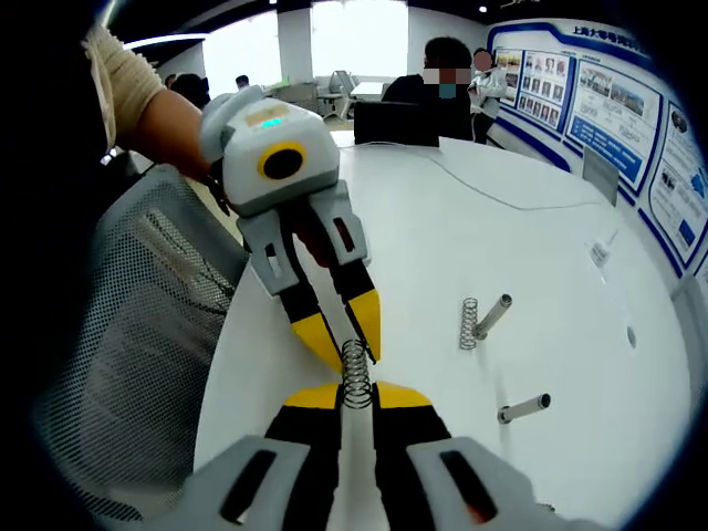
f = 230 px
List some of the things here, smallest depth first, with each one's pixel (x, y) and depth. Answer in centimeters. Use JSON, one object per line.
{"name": "silver metal pin", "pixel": [540, 403], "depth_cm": 10.4}
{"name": "silver metal pin", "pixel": [505, 301], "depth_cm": 15.8}
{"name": "black laptop", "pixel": [401, 123], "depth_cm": 47.5}

